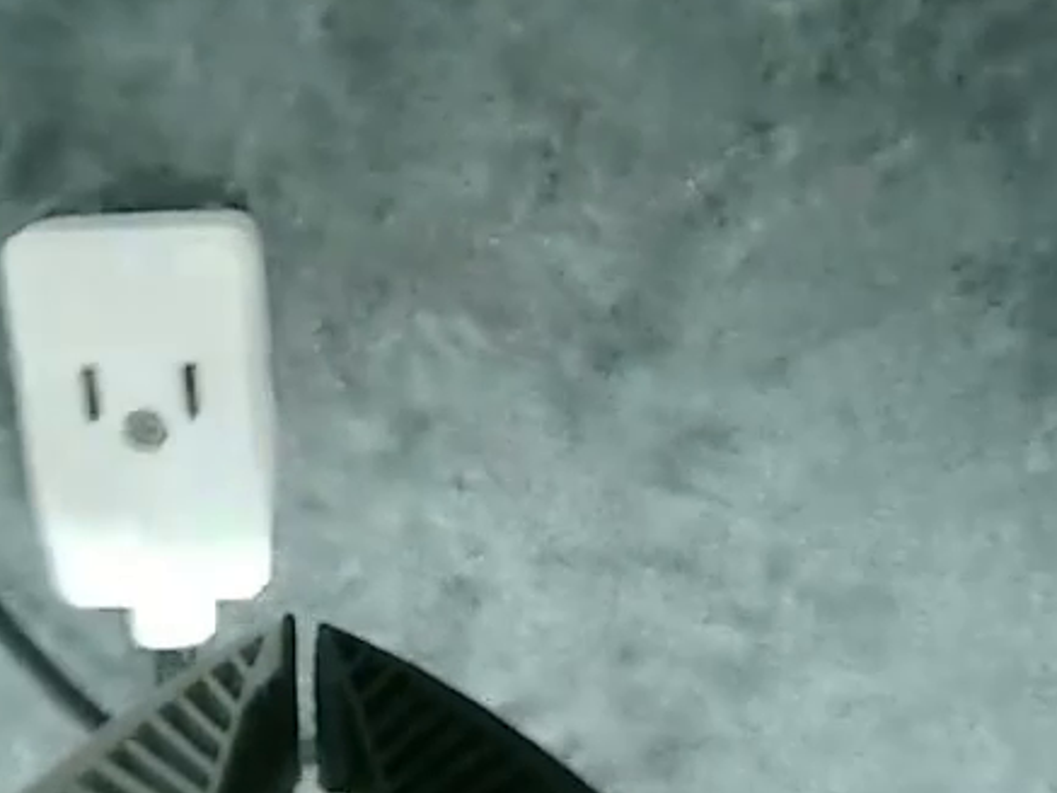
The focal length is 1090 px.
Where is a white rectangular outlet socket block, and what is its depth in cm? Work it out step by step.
Position in the image: (136, 313)
Edges: (22, 439), (271, 421)
Apparent size = √((271 − 22)² + (439 − 421)²) = 250 px
Physical size ≈ 3.2 cm
Depth = focal length × physical size / apparent size = 1090 × 3.2 / 250 = 14.0 cm
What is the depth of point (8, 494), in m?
0.157
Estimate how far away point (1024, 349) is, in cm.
16.0
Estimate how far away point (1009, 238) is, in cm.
15.3
